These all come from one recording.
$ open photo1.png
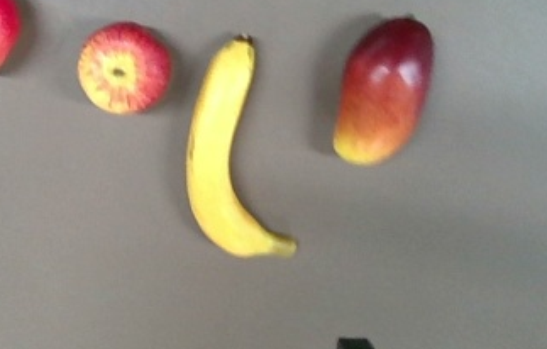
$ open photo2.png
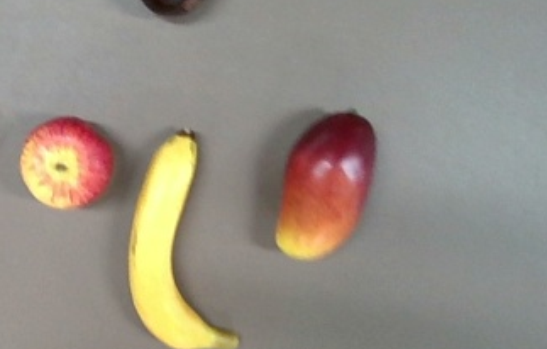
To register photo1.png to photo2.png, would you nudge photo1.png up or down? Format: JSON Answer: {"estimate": "down"}
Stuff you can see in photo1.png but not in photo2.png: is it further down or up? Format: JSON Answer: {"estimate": "down"}
